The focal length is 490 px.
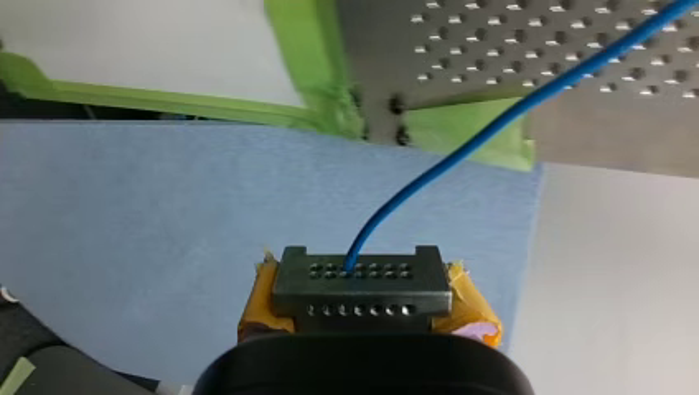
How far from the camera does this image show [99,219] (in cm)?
51.5

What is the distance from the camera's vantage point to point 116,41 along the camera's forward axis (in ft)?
1.189

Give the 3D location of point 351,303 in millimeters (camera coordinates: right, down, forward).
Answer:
(0, 21, 114)

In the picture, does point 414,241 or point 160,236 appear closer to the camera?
point 414,241

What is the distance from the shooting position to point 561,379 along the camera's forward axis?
682 millimetres

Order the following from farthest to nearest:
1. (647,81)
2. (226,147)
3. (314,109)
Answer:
(226,147)
(314,109)
(647,81)

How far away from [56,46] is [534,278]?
0.572 m

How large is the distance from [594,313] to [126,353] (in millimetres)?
665

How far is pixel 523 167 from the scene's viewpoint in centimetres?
33.3

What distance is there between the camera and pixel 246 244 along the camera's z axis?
1.687 feet

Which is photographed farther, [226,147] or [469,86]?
[226,147]

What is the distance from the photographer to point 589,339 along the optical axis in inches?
26.92

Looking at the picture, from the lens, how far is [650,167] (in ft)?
1.025

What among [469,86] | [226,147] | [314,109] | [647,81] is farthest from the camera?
[226,147]

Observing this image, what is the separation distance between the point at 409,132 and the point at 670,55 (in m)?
0.152

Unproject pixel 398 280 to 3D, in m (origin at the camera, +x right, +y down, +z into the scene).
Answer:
(0.011, 0.017, 0.118)

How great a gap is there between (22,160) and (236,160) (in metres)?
0.211

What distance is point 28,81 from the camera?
443 mm

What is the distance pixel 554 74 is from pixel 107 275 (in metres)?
0.532

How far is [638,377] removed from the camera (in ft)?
2.200

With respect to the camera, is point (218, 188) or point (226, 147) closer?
point (226, 147)

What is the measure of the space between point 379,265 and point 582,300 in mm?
607

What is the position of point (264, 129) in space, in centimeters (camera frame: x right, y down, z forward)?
(-7.1, -6.7, 40.2)
